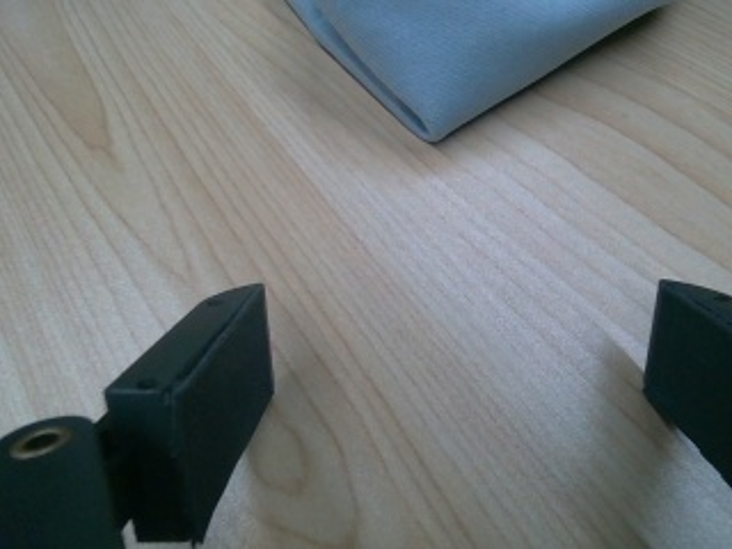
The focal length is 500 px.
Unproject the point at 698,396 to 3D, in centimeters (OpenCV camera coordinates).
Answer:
(5.1, 1.9, 7.1)

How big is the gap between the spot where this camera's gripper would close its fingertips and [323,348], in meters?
0.030

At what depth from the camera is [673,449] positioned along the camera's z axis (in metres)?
0.087

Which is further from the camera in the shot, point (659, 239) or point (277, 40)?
point (277, 40)

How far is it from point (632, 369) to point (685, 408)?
0.059ft

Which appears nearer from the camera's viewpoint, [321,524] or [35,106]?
[321,524]

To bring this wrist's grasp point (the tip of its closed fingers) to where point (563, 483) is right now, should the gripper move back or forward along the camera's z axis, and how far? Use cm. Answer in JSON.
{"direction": "back", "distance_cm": 2.5}

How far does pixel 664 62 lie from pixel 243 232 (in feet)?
0.417

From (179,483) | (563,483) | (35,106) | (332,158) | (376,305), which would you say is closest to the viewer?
(179,483)

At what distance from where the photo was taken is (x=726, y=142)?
120 millimetres

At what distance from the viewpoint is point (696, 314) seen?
0.233 feet

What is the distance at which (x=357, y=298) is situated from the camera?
0.359 feet

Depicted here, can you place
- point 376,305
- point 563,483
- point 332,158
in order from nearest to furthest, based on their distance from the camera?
point 563,483 → point 376,305 → point 332,158

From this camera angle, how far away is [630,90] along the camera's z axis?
13.2cm

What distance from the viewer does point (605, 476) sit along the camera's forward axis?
0.086m

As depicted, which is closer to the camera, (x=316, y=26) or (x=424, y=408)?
(x=424, y=408)

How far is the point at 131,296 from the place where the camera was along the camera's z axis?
116 mm

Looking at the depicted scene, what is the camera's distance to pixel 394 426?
0.095 m

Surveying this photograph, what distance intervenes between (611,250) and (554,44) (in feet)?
0.184

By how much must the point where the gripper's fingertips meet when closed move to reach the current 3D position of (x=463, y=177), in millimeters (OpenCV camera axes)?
(5, -31, 12)

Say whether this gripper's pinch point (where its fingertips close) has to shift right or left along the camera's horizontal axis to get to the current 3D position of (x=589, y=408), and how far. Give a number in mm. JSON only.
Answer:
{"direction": "right", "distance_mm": 24}

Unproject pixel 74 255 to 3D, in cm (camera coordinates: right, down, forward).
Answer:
(-6.8, -0.5, 12.4)

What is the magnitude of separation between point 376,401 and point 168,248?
0.062 metres

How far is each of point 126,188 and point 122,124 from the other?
2.5 cm

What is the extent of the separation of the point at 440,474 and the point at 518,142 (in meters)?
0.084

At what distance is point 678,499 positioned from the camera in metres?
0.083

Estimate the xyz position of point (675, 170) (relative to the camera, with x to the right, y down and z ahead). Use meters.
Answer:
(0.078, -0.026, 0.117)
